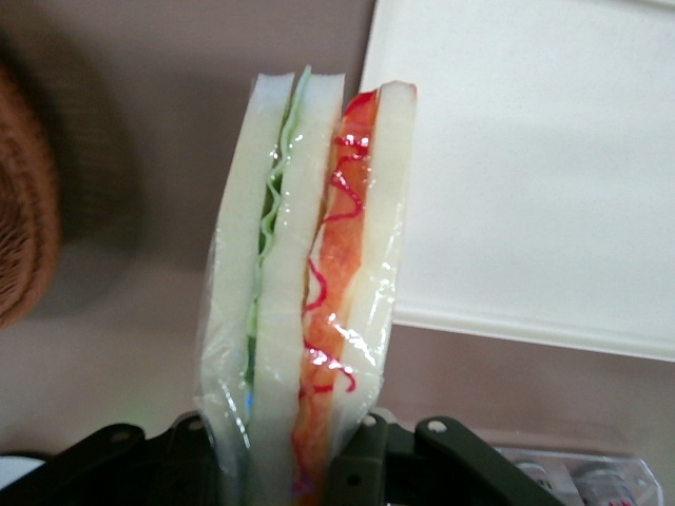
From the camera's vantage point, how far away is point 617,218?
0.323 meters

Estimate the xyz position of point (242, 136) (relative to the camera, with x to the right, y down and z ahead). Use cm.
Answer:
(-2.9, -3.6, 12.1)

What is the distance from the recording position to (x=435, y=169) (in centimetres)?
29.9

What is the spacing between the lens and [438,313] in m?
0.368

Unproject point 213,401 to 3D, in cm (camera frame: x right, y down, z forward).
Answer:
(-3.4, 3.8, 10.9)

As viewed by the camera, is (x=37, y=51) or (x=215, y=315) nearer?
(x=215, y=315)

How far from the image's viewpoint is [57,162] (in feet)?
0.987

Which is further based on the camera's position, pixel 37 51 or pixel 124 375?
pixel 124 375

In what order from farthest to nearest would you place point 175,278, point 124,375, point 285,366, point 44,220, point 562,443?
point 562,443 > point 124,375 > point 175,278 > point 44,220 > point 285,366

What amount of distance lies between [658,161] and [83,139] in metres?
0.419

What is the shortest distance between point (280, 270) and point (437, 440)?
0.201 ft

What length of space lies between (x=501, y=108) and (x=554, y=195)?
0.084m

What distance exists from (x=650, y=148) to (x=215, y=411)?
339 millimetres

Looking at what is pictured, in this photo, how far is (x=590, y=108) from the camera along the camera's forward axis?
0.913ft

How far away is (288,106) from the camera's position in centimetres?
12.4

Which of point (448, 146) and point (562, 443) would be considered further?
point (562, 443)

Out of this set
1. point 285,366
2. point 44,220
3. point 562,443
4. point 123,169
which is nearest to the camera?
point 285,366

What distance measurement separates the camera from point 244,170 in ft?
0.388

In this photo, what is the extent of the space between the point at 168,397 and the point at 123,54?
0.332 meters

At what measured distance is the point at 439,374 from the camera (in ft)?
1.362

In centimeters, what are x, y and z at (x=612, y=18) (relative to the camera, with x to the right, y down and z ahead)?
(16.7, -14.8, 25.1)

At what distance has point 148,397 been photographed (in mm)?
435

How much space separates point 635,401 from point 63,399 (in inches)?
24.12
